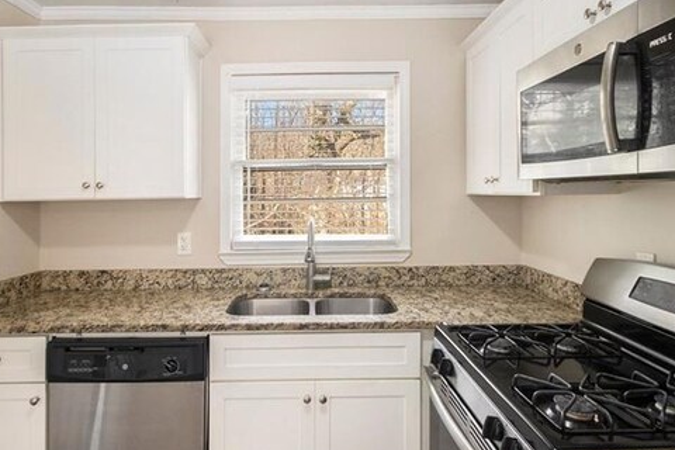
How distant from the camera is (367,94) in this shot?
2413 mm

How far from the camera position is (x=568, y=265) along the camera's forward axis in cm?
207

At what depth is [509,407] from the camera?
1.13 metres

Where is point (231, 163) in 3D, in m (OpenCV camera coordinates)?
(-0.55, -0.32, 2.34)

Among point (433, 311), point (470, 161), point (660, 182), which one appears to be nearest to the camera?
point (660, 182)

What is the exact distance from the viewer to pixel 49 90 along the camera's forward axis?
77.0 inches

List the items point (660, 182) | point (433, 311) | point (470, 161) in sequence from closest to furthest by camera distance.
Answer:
point (660, 182), point (433, 311), point (470, 161)

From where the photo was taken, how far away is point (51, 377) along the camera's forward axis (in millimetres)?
1685

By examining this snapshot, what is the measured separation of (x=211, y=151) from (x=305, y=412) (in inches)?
52.5

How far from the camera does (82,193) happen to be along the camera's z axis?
1.99 metres

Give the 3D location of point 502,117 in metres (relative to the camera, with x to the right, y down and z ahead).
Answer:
(0.68, -0.45, 1.92)

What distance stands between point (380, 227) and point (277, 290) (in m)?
0.64

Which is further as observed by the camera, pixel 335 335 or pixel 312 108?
pixel 312 108

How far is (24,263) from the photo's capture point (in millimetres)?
2188

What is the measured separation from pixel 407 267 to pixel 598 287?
0.93 meters

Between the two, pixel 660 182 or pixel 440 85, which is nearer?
pixel 660 182

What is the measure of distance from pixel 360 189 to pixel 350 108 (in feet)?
1.41

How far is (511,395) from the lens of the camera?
1.17 meters

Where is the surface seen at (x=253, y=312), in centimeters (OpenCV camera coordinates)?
(-42, 43, 226)

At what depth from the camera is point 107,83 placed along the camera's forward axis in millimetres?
1964

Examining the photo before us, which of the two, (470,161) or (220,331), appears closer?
(220,331)

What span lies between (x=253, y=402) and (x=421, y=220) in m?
1.21

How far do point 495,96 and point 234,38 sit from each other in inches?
51.8
